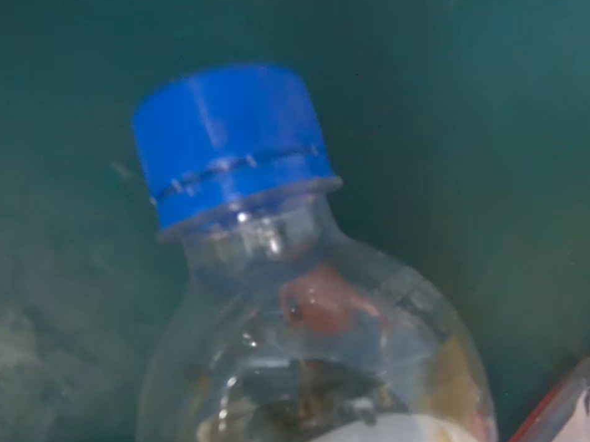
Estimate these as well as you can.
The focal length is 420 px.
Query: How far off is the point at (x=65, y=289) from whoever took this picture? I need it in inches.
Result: 3.7 in
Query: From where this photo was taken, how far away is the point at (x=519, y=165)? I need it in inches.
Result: 5.0 in
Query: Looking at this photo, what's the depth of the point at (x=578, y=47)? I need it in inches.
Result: 5.3 in
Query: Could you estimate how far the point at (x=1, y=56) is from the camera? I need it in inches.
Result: 3.7 in
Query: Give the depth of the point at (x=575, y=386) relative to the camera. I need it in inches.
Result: 4.7 in
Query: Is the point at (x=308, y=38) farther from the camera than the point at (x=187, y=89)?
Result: Yes
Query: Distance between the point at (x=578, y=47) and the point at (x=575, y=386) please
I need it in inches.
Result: 4.0 in
